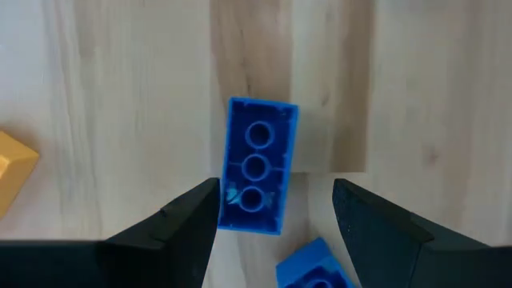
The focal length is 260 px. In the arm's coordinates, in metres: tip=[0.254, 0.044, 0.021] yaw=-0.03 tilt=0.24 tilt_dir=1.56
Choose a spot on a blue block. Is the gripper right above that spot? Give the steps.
Blue block: pixel (256, 163)
Where the gripper would land: (280, 185)
Gap right in the picture ≈ -0.011 m
Gap up in the picture ≈ 0.011 m
Picture right, in the arm's axes = (cos(yaw), sin(yaw)) = (cos(-0.03), sin(-0.03)) = (1.000, -0.030)
Picture up, in the arm's axes = (-sin(yaw), cos(yaw)) = (0.030, 1.000)
Move = gap right × picture right + gap up × picture up = -0.011 × (1.000, -0.030) + 0.011 × (0.030, 1.000) = (-0.011, 0.011) m
Goal = tip + move = (0.254, 0.044) + (-0.011, 0.011) = (0.243, 0.055) m
Distance to move = √((-0.011)² + 0.011²) = 0.016 m
Lined up (within 0.02 m)? 0.016 < 0.02, so yes
